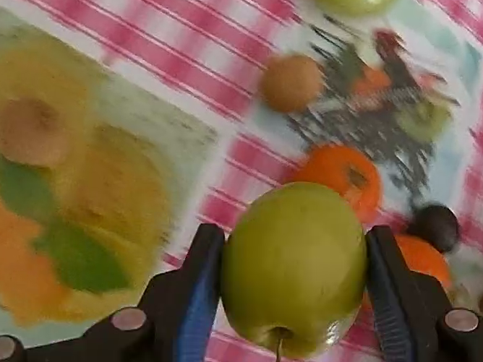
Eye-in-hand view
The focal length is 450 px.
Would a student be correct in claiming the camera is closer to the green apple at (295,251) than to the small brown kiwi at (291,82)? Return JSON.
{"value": "yes"}
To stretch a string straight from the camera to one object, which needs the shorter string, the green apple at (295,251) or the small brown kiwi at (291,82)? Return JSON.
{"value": "the green apple"}
